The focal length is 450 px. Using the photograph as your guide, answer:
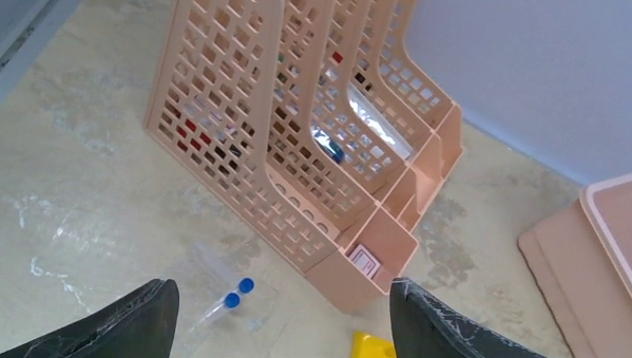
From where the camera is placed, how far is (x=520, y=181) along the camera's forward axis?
2.595 feet

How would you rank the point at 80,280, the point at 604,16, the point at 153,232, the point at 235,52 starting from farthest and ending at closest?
the point at 604,16 > the point at 153,232 > the point at 80,280 > the point at 235,52

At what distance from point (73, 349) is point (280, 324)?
419 millimetres

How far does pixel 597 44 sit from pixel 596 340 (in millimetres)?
417

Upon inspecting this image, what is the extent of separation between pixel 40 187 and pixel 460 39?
59.6 cm

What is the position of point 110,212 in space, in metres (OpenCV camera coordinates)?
(-0.211, 0.035, 0.458)

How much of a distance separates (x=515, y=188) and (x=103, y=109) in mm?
644

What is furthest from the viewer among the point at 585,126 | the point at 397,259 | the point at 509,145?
the point at 509,145

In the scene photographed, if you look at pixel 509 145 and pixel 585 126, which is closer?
pixel 585 126

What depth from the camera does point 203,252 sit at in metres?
0.481

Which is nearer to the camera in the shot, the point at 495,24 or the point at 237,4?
the point at 237,4

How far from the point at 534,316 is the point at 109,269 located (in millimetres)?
581

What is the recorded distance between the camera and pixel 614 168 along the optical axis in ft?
2.814

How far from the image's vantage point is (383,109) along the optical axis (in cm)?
62.3

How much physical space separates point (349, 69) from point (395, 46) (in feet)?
0.541

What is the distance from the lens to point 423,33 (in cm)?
70.5

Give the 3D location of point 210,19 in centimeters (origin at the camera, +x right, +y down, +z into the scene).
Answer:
(-8.2, -12.4, 36.0)

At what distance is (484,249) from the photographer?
675 mm

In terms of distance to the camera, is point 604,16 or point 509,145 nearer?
point 604,16

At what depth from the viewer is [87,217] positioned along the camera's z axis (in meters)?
0.446

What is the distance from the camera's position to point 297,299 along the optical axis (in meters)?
0.505

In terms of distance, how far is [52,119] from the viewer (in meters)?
0.477

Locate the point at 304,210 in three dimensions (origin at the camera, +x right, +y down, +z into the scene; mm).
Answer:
(-15, 40, 559)
